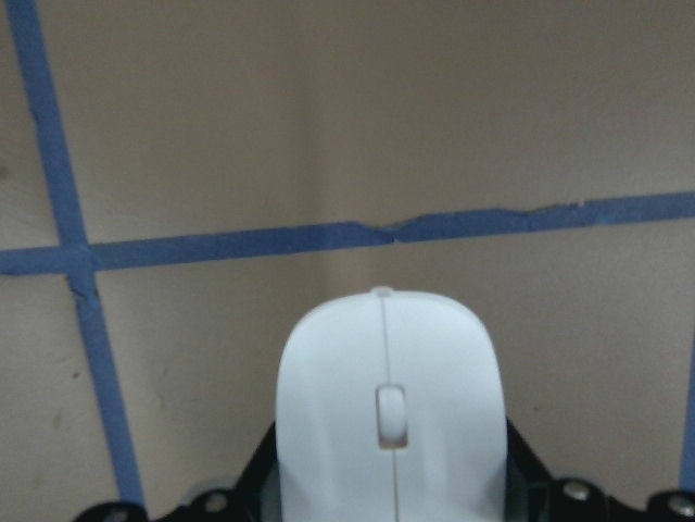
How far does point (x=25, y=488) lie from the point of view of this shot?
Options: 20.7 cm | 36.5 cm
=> 20.7 cm
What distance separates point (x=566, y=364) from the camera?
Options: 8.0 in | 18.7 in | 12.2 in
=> 8.0 in
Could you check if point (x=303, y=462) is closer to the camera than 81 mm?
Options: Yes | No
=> No
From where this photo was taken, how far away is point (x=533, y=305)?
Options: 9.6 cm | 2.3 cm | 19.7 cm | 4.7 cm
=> 19.7 cm
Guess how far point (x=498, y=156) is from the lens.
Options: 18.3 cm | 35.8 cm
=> 18.3 cm
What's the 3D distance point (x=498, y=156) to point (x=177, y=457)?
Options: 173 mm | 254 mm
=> 173 mm
